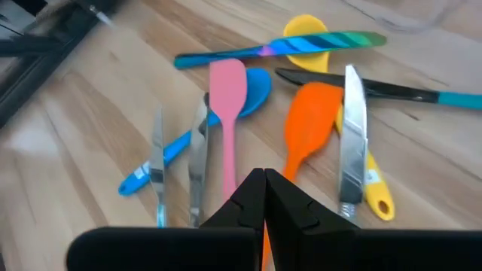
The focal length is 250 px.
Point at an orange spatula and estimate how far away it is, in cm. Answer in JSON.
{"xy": [309, 123], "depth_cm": 21.1}
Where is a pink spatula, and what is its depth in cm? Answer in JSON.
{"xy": [228, 98], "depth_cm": 24.2}
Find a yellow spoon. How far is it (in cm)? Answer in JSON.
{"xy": [306, 27], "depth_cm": 24.4}
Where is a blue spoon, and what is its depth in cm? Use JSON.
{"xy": [254, 86], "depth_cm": 24.5}
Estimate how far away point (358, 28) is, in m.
0.238
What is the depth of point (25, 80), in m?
0.390
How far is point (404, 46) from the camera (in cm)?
21.8
